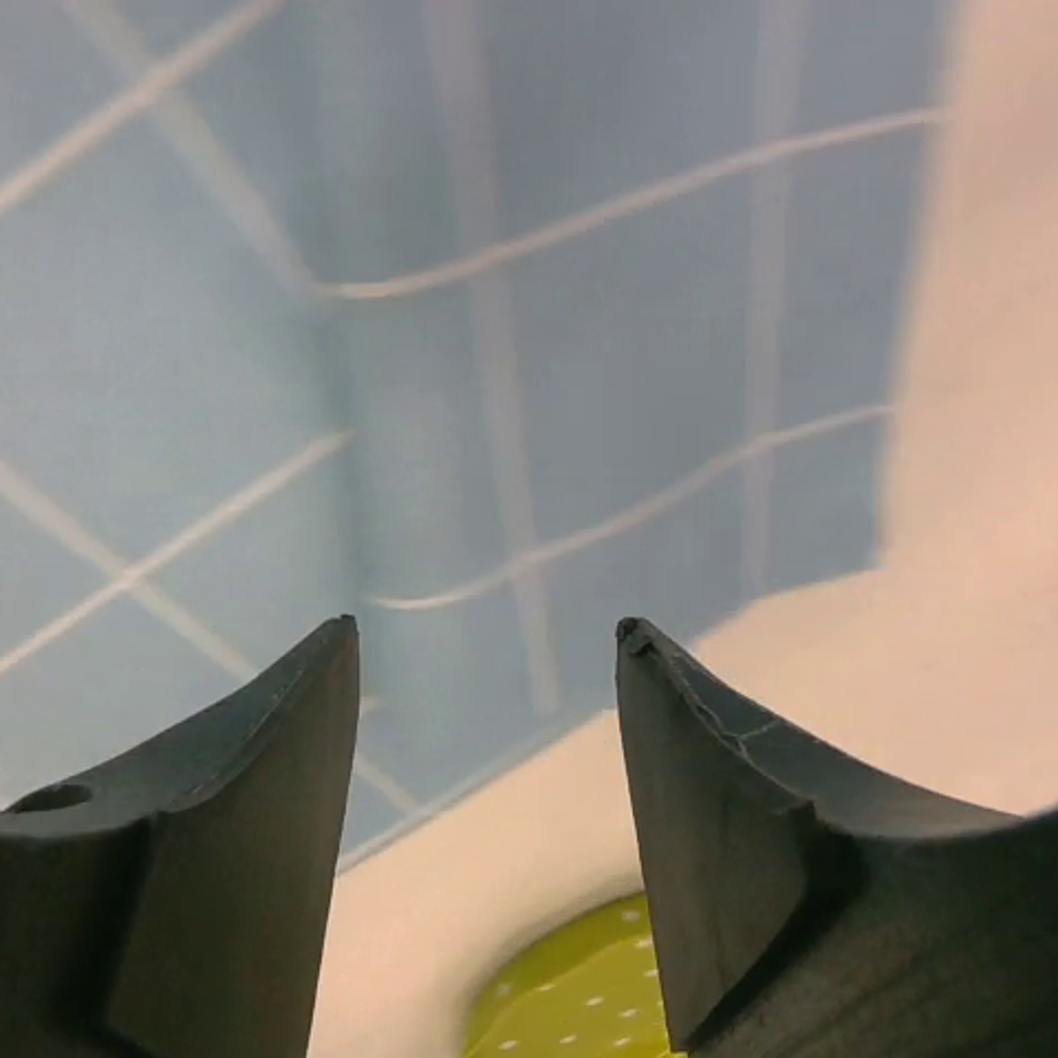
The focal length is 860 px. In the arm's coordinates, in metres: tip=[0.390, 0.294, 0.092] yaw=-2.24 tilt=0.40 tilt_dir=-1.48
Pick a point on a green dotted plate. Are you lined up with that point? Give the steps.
Green dotted plate: pixel (578, 997)
Where the gripper would land: (393, 418)
Error right in the image ≈ 0.066 m
Error up in the image ≈ -0.317 m
Image right, in the arm's axes = (cos(yaw), sin(yaw)) = (cos(-2.24), sin(-2.24)) = (-0.620, -0.784)
Image up, in the arm's axes = (-sin(yaw), cos(yaw)) = (0.784, -0.620)
Move = error right × image right + error up × image up = 0.066 × (-0.620, -0.784) + (-0.317) × (0.784, -0.620) = (-0.289, 0.145) m
Target = tip + move = (0.390, 0.294) + (-0.289, 0.145) = (0.101, 0.439) m
Length of the move = √((-0.289)² + 0.145²) = 0.323 m
Lined up (within 0.02 m)? 0.323 ≥ 0.02, so no
